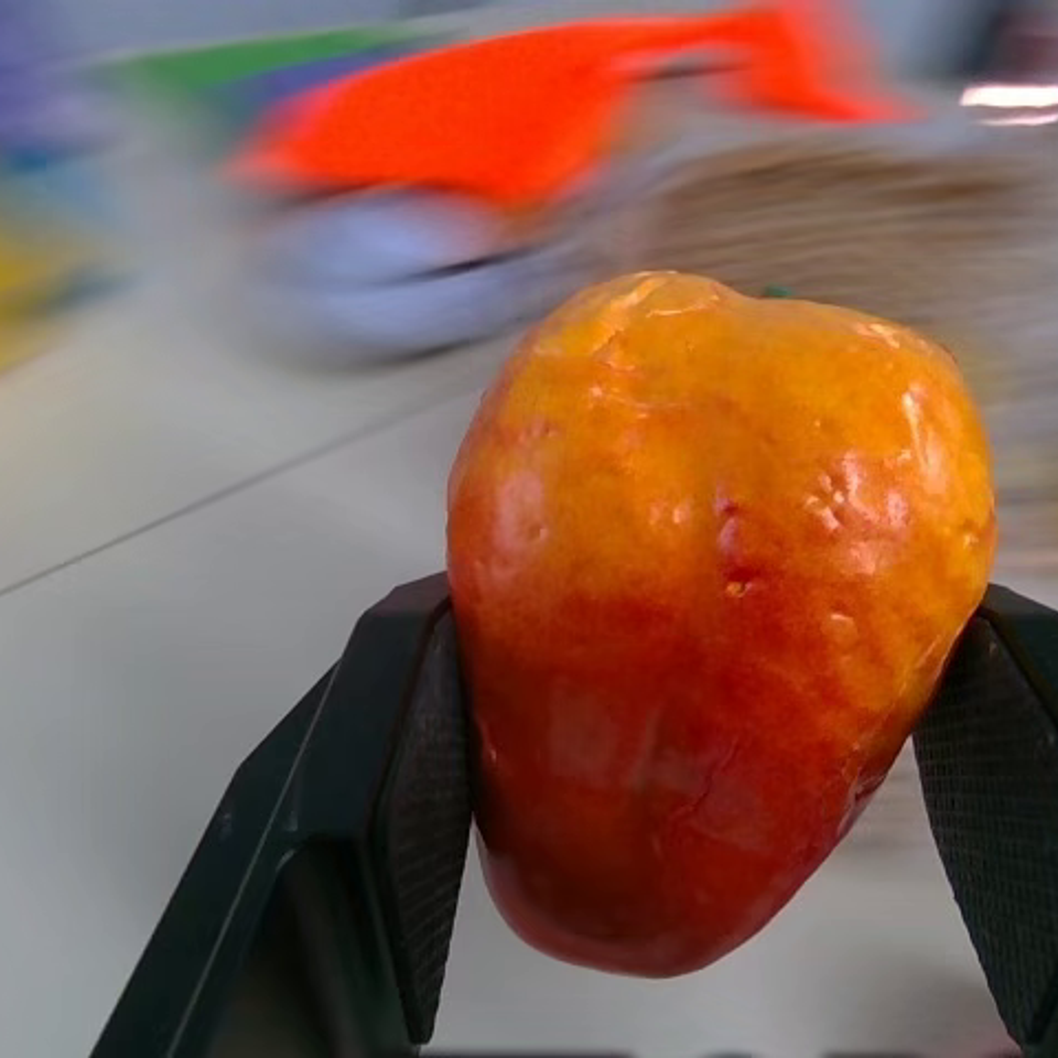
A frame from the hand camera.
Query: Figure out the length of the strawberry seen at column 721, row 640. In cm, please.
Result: 6.6
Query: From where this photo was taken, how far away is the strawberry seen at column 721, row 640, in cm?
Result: 7.0
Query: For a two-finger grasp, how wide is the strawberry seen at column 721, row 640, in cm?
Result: 4.5
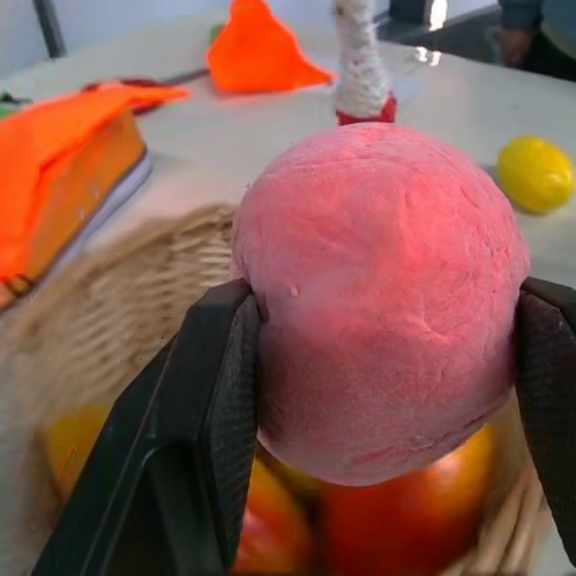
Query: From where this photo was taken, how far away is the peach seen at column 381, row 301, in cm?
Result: 8.2
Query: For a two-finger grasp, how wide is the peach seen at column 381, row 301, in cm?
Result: 4.5
